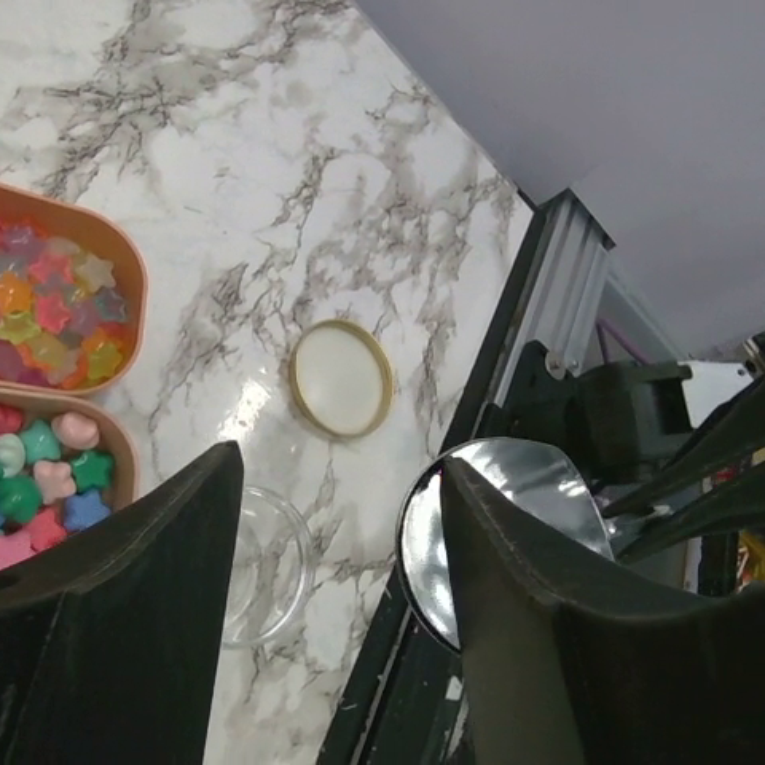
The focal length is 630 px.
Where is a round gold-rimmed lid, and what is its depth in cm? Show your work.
Pixel: (340, 370)
Edge pixels: (341, 321), (341, 435)
Apparent size = 435 - 321 = 114 px
Actual size ≈ 8.6 cm
Depth = focal length · actual size / apparent size = 630 · 8.6 / 114 = 47.5 cm
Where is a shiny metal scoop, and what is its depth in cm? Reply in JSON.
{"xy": [536, 474], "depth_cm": 19.9}
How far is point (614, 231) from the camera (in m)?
0.71
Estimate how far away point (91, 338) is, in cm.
33.6
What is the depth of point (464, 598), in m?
0.10
